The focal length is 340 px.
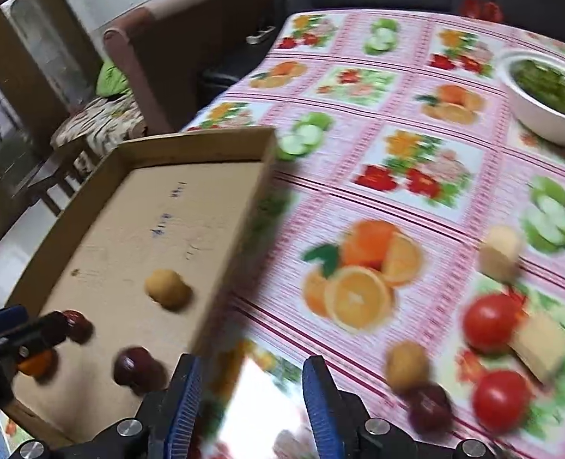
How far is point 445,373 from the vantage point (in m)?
0.161

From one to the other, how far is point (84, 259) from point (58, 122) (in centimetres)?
309.8

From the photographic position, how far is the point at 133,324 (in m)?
0.224

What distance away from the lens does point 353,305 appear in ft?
0.671

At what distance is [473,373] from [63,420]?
27.9 cm

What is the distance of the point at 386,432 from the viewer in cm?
7.1

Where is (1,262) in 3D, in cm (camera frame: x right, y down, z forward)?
(-222.9, 17.7, 198.2)

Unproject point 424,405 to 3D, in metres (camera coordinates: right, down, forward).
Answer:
(0.071, 0.080, 0.134)

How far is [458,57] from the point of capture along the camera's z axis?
362 mm

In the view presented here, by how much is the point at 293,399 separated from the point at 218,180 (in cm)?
21.5

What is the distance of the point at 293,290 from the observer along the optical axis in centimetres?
22.2

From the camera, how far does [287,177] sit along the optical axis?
30.5 cm

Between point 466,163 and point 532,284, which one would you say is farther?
point 466,163

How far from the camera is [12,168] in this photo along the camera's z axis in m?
2.222

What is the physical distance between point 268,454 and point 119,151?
0.356 meters

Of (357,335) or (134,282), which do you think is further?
(134,282)

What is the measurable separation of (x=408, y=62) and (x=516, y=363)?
38.4 centimetres

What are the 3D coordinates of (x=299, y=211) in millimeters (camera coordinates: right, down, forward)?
(14, -15, 272)

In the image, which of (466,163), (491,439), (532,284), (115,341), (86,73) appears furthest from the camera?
(86,73)

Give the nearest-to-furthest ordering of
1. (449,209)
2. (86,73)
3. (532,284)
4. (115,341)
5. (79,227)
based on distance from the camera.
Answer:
1. (532,284)
2. (115,341)
3. (449,209)
4. (79,227)
5. (86,73)

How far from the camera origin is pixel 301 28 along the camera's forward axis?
491mm

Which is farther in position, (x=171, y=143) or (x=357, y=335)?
(x=171, y=143)

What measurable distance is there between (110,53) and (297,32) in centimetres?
102.1
